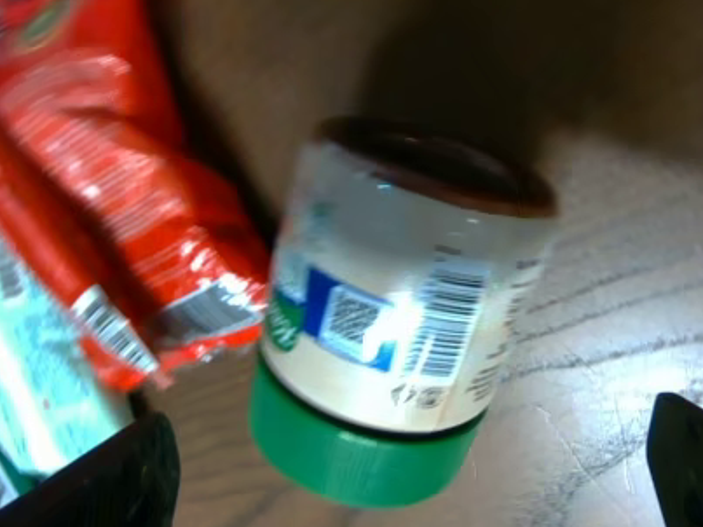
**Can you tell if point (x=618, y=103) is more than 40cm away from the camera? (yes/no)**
no

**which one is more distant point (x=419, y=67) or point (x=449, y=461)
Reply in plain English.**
Point (x=419, y=67), it's more distant.

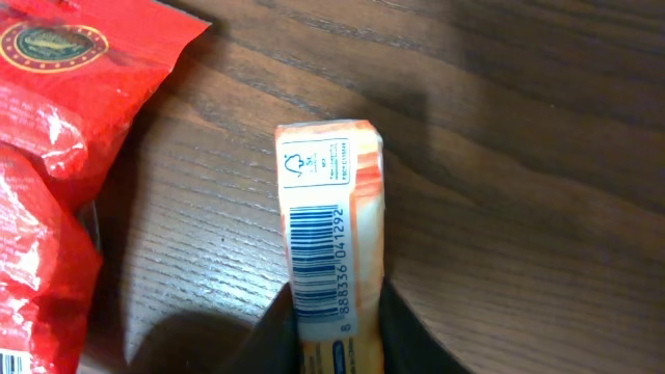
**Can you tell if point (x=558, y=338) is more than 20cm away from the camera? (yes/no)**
no

